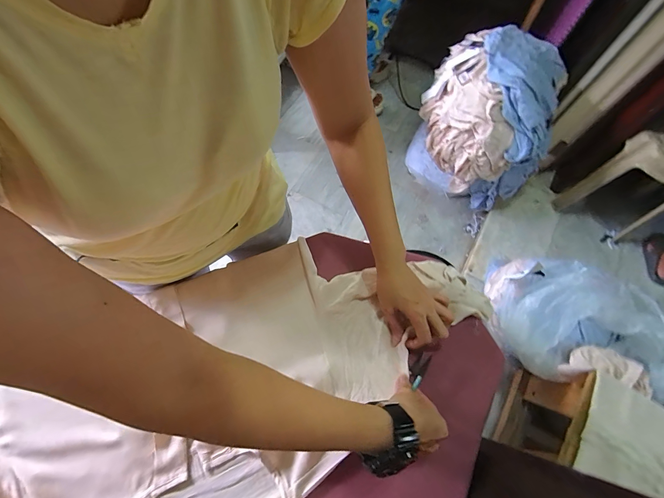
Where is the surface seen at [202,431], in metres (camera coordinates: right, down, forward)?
(-0.105, 0.148, 0.256)

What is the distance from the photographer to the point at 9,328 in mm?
160

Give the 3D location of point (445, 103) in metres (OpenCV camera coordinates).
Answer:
(0.438, -0.560, 1.221)

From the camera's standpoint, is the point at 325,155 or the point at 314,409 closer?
the point at 314,409

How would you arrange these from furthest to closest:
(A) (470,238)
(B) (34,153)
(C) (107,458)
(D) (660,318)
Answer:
(A) (470,238) → (D) (660,318) → (C) (107,458) → (B) (34,153)

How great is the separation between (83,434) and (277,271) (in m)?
0.346

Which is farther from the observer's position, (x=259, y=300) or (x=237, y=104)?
(x=259, y=300)

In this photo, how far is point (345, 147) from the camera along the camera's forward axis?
1.452 ft

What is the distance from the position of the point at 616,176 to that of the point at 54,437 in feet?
6.117

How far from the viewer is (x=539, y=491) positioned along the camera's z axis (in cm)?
33.3

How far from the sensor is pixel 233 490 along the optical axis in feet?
1.362

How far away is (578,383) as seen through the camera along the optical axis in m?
0.912

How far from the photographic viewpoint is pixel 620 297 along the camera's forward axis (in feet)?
3.375

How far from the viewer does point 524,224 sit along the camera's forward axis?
147.9 centimetres

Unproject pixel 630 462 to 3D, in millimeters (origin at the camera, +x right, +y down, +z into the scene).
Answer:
(645, 462, 684)

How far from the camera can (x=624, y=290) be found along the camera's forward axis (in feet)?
3.500

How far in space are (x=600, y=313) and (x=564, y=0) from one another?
3.963 feet

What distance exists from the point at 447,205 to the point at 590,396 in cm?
98.1

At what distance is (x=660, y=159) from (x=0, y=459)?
1837mm

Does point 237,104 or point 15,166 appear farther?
point 237,104

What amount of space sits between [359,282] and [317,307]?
8.2 cm

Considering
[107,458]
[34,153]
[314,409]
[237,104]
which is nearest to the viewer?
[34,153]

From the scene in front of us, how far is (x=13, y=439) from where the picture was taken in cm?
43.3
